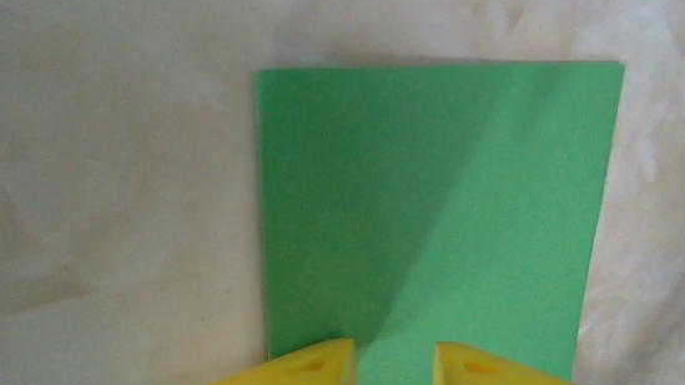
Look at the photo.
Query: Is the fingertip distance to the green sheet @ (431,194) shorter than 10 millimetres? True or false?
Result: False
